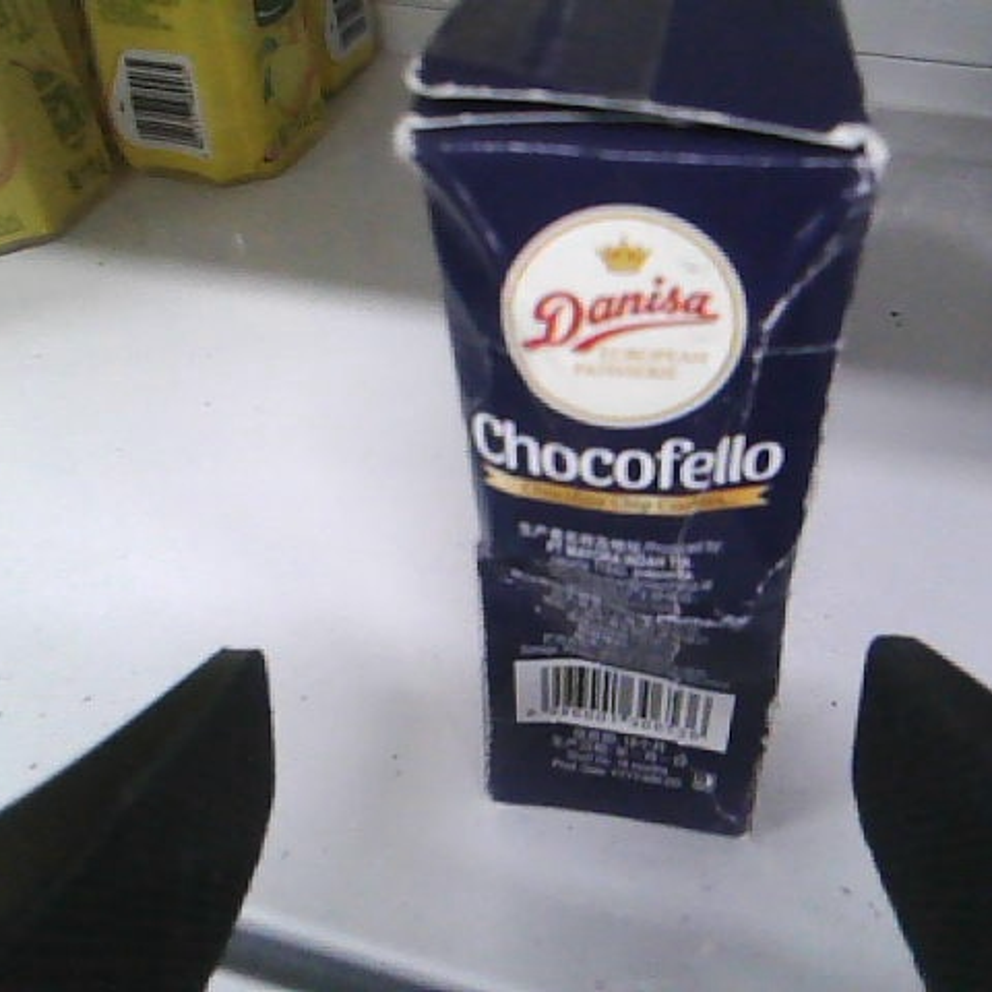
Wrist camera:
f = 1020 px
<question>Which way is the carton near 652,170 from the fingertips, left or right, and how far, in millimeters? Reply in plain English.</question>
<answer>The horizontal offset in the image from the tool tip to the carton near 652,170 is 8 millimeters right.</answer>
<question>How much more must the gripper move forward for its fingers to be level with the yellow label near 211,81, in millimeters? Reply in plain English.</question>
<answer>Along where the gripper points, the separation between its tips and the yellow label near 211,81 is 230 millimeters.</answer>
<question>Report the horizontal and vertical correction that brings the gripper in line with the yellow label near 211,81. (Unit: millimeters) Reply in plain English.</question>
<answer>To aim the arm at the yellow label near 211,81, jog it 103 millimeters left and 68 millimeters up.</answer>
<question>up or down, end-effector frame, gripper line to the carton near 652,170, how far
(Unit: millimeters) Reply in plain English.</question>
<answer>From the hand camera's perspective, the carton near 652,170 is offset from the gripper centerline by 63 millimeters up.</answer>
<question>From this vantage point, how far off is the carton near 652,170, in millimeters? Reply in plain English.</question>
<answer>From where the picture was taken, the carton near 652,170 is about 90 millimeters away.</answer>
